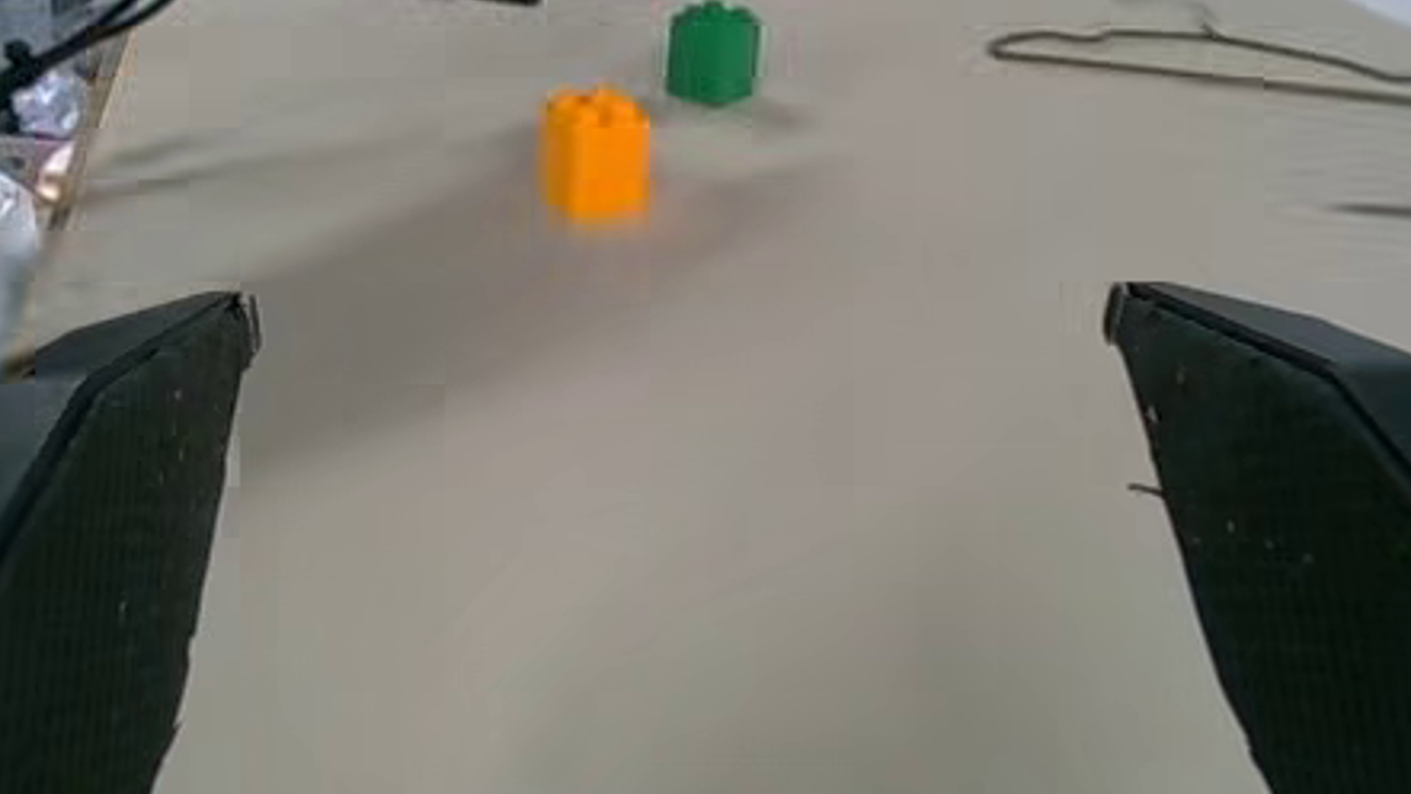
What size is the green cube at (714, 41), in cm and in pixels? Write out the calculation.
Actual size ≈ 4.9 cm
Opposite edges: (710, 103), (718, 1)
Size in the image = √((718 - 710)² + (103 - 1)²) = 102 px
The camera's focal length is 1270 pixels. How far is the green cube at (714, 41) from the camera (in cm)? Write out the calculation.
Distance from the camera = focal length · actual size / size in the image = 1270 · 4.9 / 102 = 61.0 cm
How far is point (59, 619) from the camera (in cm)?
6.8
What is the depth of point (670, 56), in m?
0.61
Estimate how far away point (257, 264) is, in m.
0.43
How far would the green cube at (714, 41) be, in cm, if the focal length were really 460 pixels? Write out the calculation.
Distance from the camera = focal length · actual size / size in the image = 460 · 4.9 / 102 = 22.1 cm
